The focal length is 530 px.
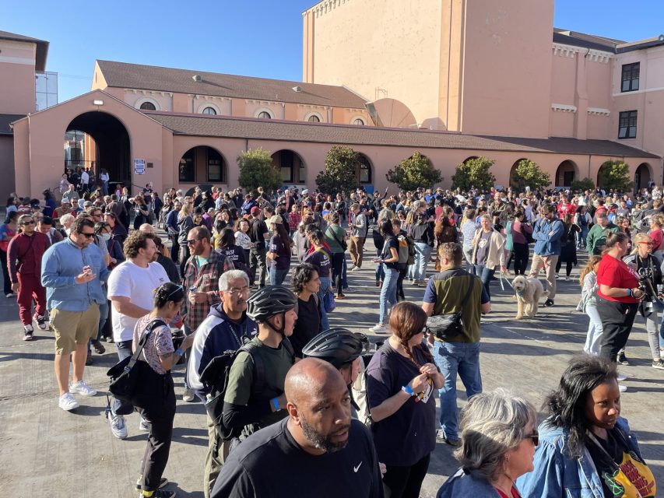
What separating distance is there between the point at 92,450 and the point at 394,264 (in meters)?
5.33

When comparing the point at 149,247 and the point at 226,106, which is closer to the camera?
the point at 149,247

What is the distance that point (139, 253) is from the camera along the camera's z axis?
16.5 feet

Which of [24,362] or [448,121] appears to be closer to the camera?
[24,362]

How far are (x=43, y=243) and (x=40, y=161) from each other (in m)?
19.1

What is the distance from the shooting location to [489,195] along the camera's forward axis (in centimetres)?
2895

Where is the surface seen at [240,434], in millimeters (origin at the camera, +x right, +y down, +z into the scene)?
(-530, 1071, 3078)

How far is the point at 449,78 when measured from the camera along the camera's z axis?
37656 millimetres

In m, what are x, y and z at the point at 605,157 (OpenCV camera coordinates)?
(20.81, -6.97, 40.62)

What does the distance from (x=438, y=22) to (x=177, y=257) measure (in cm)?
3077

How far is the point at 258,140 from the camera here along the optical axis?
97.7ft

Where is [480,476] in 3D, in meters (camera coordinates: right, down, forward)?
(0.63, 0.96, 2.26)

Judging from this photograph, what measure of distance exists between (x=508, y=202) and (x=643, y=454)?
13243 mm

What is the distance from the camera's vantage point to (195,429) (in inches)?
209

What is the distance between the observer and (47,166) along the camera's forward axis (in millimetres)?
24688

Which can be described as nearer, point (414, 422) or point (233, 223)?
point (414, 422)

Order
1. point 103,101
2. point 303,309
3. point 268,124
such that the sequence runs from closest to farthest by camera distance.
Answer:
point 303,309 < point 103,101 < point 268,124

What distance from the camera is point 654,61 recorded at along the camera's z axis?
1678 inches

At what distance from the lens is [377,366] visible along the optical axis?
3.40 meters

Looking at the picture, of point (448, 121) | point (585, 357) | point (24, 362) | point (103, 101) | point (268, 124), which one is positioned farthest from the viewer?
point (448, 121)

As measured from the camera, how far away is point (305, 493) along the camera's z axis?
82.4 inches

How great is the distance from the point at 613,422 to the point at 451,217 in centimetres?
847

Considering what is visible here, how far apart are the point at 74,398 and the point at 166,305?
2.69m
